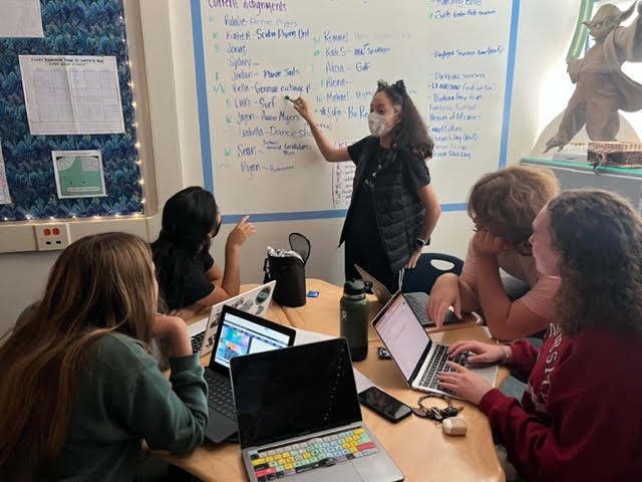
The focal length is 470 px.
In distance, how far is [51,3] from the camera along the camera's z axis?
2.09 m

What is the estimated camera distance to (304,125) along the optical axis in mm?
2559

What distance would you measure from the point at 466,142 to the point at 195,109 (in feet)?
5.20

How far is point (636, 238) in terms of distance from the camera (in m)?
0.97

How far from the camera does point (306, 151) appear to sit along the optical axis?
2590mm

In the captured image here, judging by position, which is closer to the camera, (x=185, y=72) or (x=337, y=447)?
(x=337, y=447)

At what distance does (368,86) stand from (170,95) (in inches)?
41.3

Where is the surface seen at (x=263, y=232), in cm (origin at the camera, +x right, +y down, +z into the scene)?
(-32, -5, 262)

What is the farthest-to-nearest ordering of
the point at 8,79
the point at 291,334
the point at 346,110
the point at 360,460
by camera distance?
the point at 346,110 → the point at 8,79 → the point at 291,334 → the point at 360,460

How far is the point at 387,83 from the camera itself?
2578 mm

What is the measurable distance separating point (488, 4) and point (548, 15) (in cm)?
41

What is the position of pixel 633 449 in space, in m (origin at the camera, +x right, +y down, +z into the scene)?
(0.60, 0.40, 0.90)

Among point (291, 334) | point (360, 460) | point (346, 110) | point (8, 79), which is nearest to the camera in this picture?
point (360, 460)

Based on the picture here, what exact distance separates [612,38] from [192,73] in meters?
2.21

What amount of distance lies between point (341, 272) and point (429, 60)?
1305mm

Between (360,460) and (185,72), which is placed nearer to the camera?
(360,460)

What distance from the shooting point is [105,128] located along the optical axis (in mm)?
2246

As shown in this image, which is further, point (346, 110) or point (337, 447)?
point (346, 110)

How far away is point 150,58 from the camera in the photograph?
7.26ft

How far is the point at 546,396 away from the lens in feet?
3.59

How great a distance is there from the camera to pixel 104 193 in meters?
2.33

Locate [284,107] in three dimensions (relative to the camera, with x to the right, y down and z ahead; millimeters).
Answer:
(-195, -707, 2508)

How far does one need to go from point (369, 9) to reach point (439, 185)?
1068 mm
